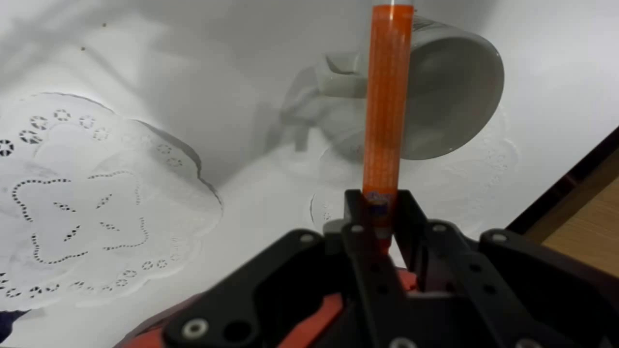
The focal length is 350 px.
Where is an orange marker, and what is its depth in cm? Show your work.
Position in the image: (385, 121)
Edge pixels: (366, 123), (403, 127)
Apparent span = sqrt((403 - 366)**2 + (127 - 123)**2) = 37 px
Physical span ~ 1.6 cm
Depth = focal length * physical span / apparent span = 350 * 1.6 / 37 = 15.1 cm
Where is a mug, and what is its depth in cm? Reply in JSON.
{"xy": [456, 74], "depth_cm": 24.6}
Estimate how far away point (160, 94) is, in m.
0.31
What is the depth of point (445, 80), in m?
0.25
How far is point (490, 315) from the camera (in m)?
0.08
